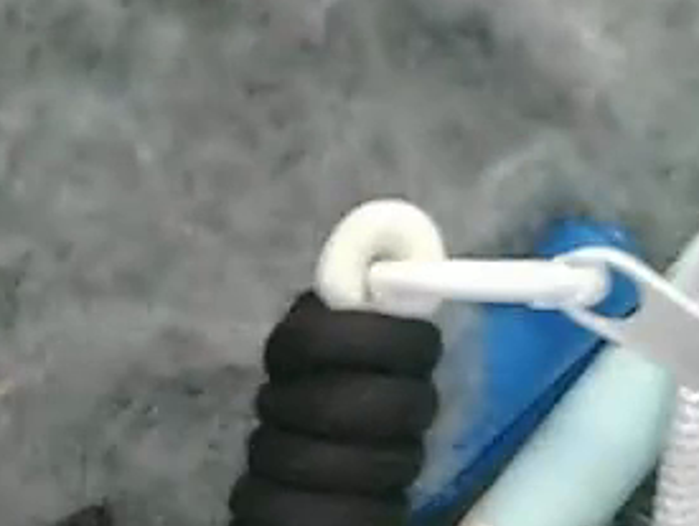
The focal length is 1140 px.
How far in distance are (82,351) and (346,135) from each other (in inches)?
1.45

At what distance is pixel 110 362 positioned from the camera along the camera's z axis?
0.123 meters

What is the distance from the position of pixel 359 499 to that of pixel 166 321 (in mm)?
29

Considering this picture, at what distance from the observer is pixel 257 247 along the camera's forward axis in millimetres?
124

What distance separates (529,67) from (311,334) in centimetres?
3.9

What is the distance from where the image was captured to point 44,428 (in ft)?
0.401

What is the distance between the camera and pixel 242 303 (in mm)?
125

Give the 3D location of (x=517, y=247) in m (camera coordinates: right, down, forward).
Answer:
(0.018, -0.002, 0.129)

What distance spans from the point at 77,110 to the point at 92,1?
1.1 centimetres

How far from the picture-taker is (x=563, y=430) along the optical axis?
128mm

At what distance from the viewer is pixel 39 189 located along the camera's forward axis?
0.120m

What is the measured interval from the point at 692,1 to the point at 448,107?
0.028 metres

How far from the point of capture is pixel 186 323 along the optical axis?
0.124 metres

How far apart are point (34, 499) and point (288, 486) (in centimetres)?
3.0

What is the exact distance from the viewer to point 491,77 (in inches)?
5.01

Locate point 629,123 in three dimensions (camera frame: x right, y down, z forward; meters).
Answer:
(0.030, -0.015, 0.130)

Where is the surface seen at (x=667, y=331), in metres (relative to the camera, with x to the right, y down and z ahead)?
(0.031, 0.007, 0.116)

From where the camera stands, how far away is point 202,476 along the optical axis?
0.125 m
